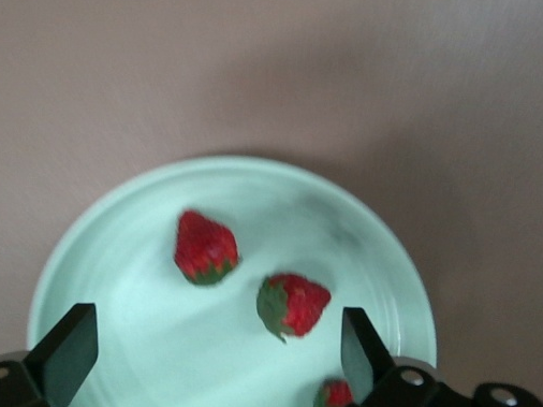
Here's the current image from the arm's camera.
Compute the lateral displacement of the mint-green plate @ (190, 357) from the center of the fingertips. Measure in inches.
Around 0.8 in to the left.
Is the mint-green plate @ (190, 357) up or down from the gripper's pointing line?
In the gripper's frame, pointing straight at the mint-green plate @ (190, 357) requires the gripper to move down.
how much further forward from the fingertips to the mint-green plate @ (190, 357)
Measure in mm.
Roughly 56 mm.
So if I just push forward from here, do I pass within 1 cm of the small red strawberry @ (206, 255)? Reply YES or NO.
NO
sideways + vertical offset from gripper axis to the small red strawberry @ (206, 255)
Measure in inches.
It's 0.3 in to the left and 0.8 in up in the gripper's frame.
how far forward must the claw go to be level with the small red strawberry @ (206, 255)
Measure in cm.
3.4 cm forward.
